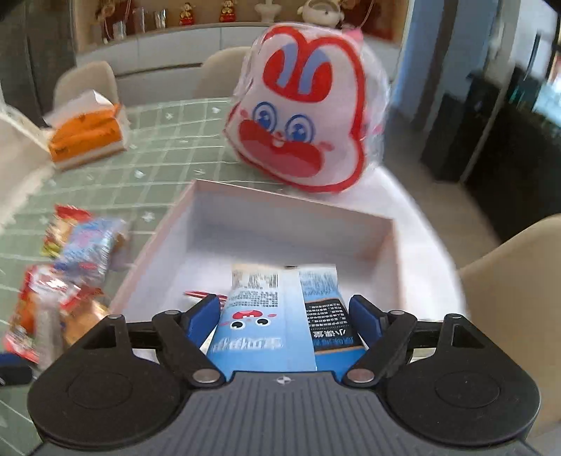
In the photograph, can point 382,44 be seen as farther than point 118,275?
Yes

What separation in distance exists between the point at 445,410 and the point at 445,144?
7.352 feet

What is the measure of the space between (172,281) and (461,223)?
1.96 meters

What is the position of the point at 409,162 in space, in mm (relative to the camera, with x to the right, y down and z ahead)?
(1097, -641, 2036)

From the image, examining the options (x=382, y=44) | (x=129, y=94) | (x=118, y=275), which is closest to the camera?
(x=118, y=275)

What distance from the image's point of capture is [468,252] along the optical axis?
1.41 meters

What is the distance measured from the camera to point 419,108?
2.44 meters

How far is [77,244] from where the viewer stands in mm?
220

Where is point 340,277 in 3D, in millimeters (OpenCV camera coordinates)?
(58, 42, 261)

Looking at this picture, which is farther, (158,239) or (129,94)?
(129,94)

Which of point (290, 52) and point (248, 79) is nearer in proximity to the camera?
point (290, 52)

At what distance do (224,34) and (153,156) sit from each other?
3.047ft

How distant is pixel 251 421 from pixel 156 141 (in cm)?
48.9

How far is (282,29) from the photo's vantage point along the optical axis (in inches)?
9.24

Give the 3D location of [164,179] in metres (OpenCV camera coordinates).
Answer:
(-0.173, -0.083, 0.349)

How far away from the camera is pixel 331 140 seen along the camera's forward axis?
28.2 cm

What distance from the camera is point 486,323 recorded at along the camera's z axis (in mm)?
403

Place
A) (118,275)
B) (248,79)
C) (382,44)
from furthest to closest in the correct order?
1. (382,44)
2. (248,79)
3. (118,275)

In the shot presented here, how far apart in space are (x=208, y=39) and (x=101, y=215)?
1.07 metres

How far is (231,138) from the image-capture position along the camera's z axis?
35.0cm

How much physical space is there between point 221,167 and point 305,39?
21.8cm

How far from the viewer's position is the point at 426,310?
0.758 ft

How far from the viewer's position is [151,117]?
458mm
